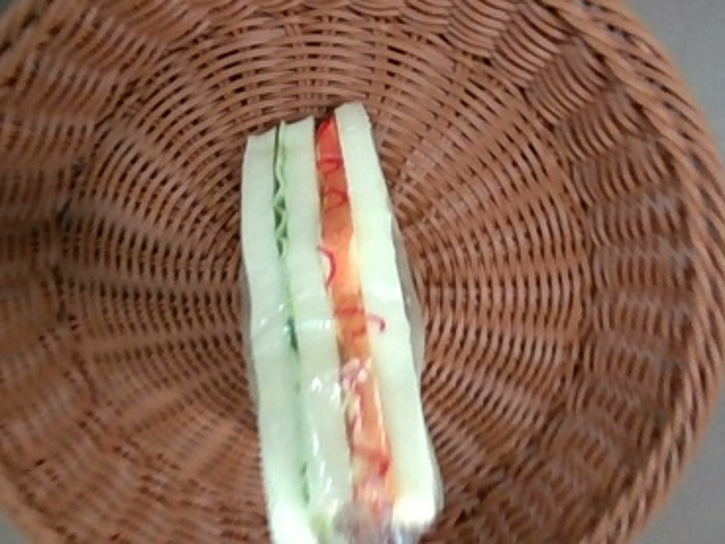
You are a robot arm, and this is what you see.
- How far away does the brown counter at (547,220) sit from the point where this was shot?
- No brown counter visible
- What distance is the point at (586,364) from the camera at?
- 31.6 cm
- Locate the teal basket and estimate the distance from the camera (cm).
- Can't see any teal basket
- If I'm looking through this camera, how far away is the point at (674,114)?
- 25.8 cm
